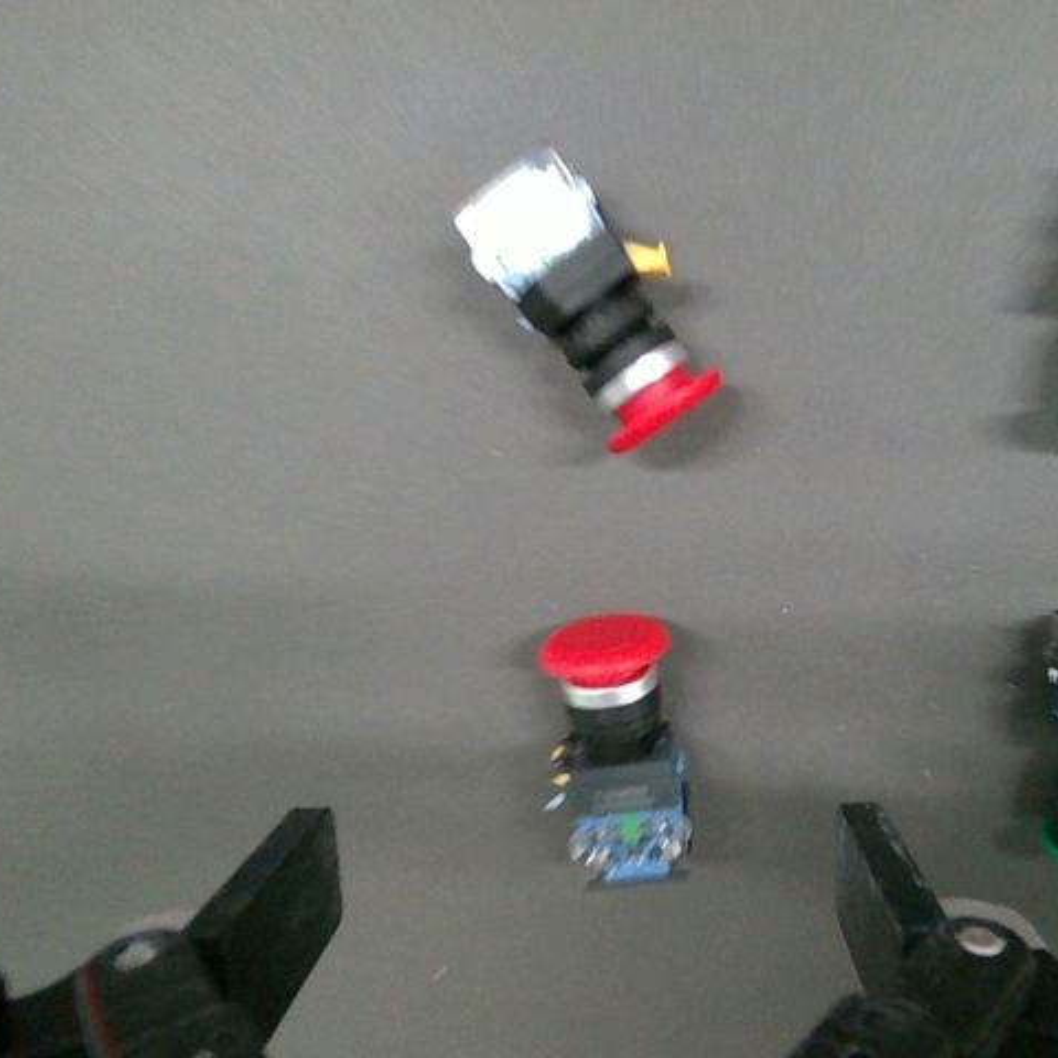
9.3 centimetres of clearance, enough for the red-capped button at (609,649)?
A. No
B. Yes

B. Yes

Camera-to-red-capped button at (609,649) range?
A. 15.6 centimetres
B. 9.8 centimetres
C. 25.0 centimetres

C. 25.0 centimetres

